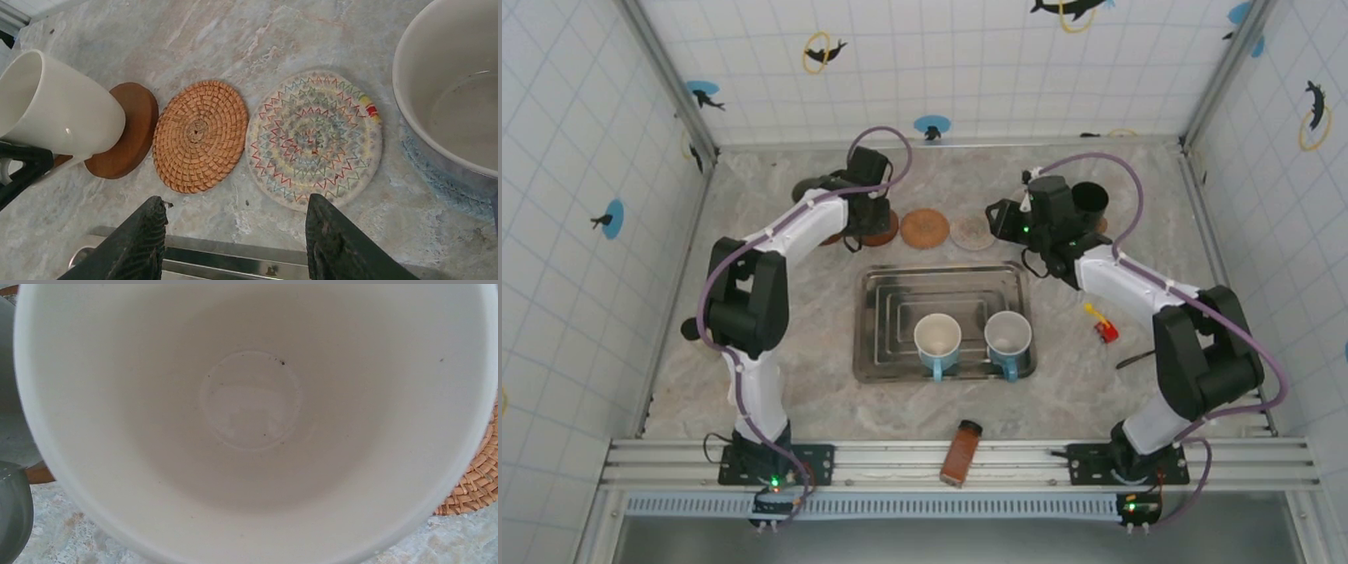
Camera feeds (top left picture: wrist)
how far to the round wooden coaster @ [130, 129] from the fingertips
I need it in centimeters. No need to be exact. Number only. -> 28
Relative to the gripper, how far over to the left or right is the white cup @ [55, 109]? I need it in centimeters. No need to be exact. Number only. Positive means right. -> -15
Should you shift left or right to be lined up with the woven rattan coaster @ [200, 135]? -> left
How far are the gripper fingertips from the grey bowl @ [456, 86]? I need it in centimeters. No need to be exact. Number only. -> 18
Would you need to slide right to line up with the coloured woven coaster @ [314, 137]? Return a boolean. -> true
Robot, how far forward along the approach axis is the woven rattan coaster @ [200, 135] from your fingertips? I need it in centimeters. No need to be exact. Number only. -> 19
